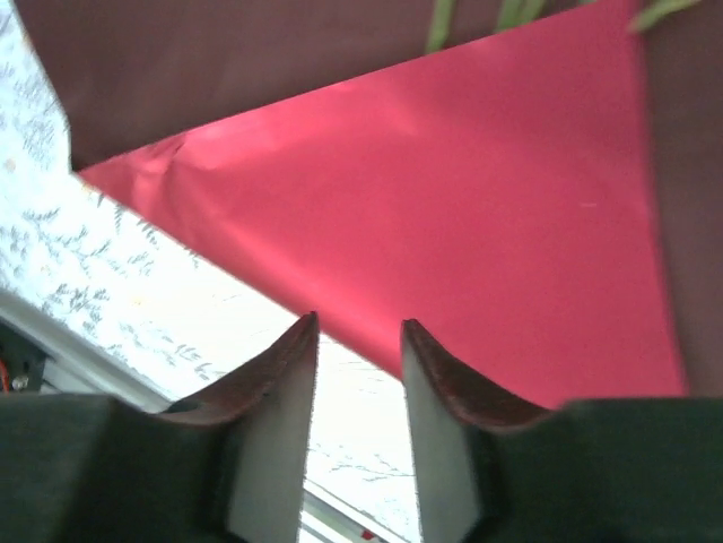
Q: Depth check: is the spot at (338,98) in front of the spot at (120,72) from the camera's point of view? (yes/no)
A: yes
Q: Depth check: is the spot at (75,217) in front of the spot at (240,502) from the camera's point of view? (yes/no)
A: no
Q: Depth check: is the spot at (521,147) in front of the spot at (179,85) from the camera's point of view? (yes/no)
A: yes
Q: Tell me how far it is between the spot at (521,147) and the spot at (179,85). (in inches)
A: 8.7
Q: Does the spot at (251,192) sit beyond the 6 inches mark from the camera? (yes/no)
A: yes
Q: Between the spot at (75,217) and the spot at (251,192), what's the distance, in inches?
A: 7.1
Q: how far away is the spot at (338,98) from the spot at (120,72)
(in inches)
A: 6.7
